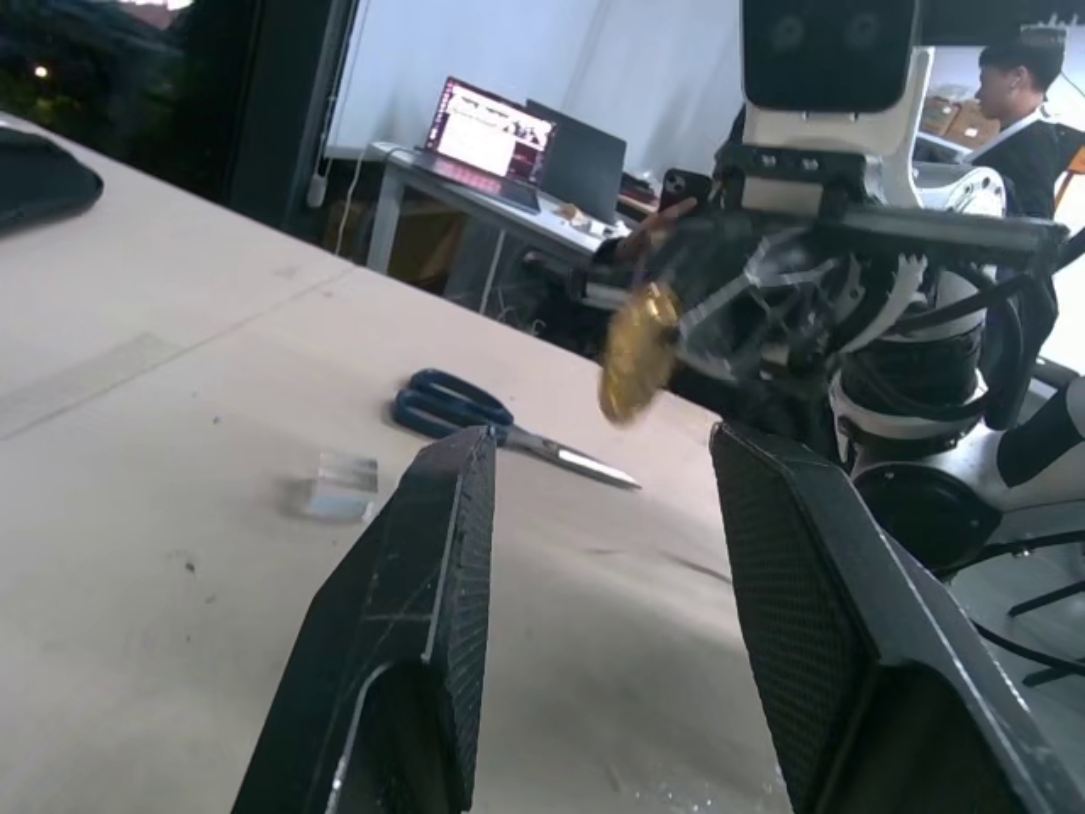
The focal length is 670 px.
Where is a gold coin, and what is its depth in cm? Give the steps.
Pixel: (638, 360)
Endpoints: (606, 349), (673, 357)
Size in the image = √((673 − 606)² + (357 − 349)²) = 67 px
Actual size ≈ 1.1 cm
Distance = focal length × actual size / size in the image = 670 × 1.1 / 67 = 11.0 cm
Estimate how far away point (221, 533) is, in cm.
28.2
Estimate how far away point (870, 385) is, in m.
0.305
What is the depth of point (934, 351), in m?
0.279
